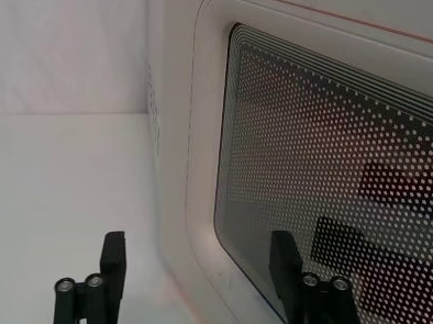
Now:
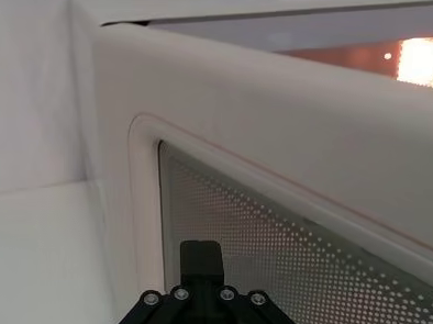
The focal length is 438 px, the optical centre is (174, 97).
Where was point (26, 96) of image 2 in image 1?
[96, 15]
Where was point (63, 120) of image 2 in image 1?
[130, 46]
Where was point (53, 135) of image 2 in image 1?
[118, 61]
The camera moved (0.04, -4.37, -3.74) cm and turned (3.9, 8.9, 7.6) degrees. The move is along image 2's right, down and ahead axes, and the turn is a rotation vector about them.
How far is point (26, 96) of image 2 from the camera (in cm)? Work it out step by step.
Same point in image 1: (96, 15)
Lens distortion: small
With the camera's turn undone = (96, 15) rotated by (-3.9, -8.9, -7.6) degrees = (16, 59)
Parallax in y = 59 - 96 = -37 px
Pixels from centre = 59 - 97 = -38 px
Depth = (focal length * move down - pixels from centre * move ahead) / parallax = (438 * (-4.37) - (-38) * (-3.74)) / (-37) = (-1914.06 - 142.12) / (-37) = -2056.18 / (-37) = 55.6 cm
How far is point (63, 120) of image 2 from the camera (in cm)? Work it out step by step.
Same point in image 1: (130, 46)
Lens distortion: small
With the camera's turn undone = (130, 46) rotated by (-3.9, -8.9, -7.6) degrees = (56, 86)
Parallax in y = 86 - 120 = -34 px
Pixels from centre = 86 - 97 = -11 px
Depth = (focal length * move down - pixels from centre * move ahead) / parallax = (438 * (-4.37) - (-11) * (-3.74)) / (-34) = (-1914.06 - 41.14) / (-34) = -1955.2 / (-34) = 57.5 cm
